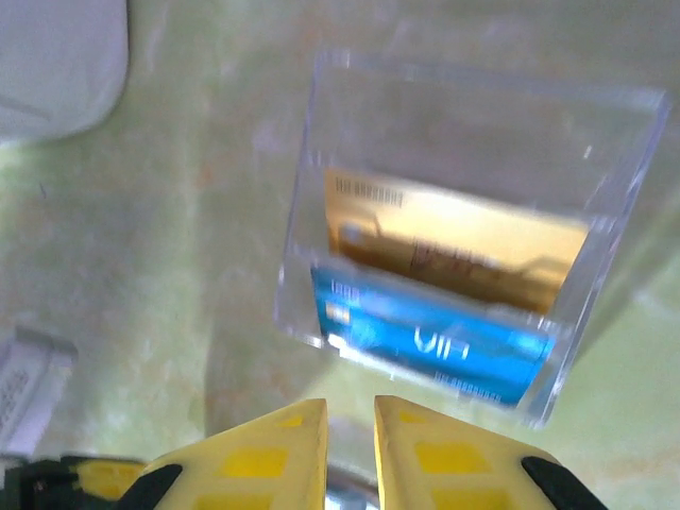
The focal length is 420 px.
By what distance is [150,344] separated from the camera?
0.800 feet

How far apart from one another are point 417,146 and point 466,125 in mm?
23

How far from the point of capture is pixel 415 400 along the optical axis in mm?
190

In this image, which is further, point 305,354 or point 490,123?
point 305,354

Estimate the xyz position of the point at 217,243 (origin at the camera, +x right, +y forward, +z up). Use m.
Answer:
(-0.069, 0.227, 0.007)

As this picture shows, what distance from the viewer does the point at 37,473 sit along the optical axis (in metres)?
0.177

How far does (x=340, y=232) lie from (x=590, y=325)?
0.108 metres

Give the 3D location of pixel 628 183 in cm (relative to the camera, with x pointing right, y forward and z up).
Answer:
(11.2, 16.1, 2.8)

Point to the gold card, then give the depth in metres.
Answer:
(457, 239), 0.138 metres

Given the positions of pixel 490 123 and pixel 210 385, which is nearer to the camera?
pixel 490 123

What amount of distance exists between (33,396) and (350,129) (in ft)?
0.572

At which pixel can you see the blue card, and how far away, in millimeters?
(446,344), 155 millimeters

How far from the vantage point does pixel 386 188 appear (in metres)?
0.138

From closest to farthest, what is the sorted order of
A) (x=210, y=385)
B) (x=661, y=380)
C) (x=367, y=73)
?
(x=661, y=380) < (x=367, y=73) < (x=210, y=385)

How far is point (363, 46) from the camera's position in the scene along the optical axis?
0.198 metres

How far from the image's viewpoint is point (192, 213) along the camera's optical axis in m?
0.233

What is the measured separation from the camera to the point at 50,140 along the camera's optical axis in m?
0.272

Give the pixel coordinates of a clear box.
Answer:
[468,118]

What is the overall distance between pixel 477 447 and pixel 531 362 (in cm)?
8.4

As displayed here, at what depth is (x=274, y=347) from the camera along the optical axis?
0.707 ft
